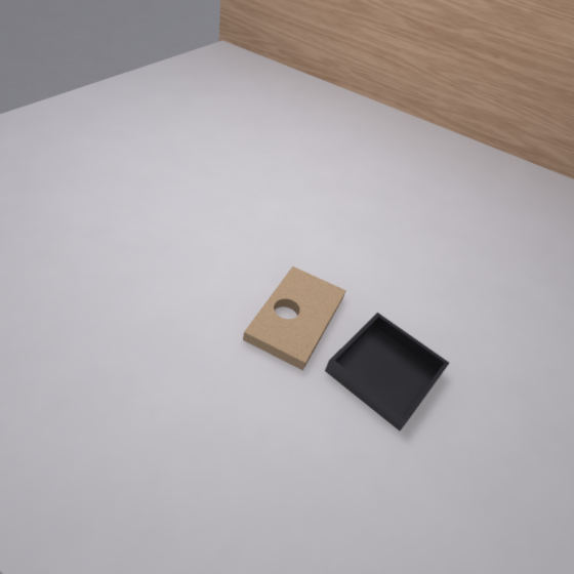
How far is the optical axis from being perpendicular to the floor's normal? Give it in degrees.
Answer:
About 46°
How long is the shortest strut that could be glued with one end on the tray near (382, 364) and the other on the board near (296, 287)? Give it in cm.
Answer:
About 2.1 centimeters
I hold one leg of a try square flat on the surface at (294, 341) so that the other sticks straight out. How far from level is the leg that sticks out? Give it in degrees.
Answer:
About 90°
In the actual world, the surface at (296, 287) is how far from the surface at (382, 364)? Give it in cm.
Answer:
About 14.1 centimeters
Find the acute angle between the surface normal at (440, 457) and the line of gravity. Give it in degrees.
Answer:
About 0°
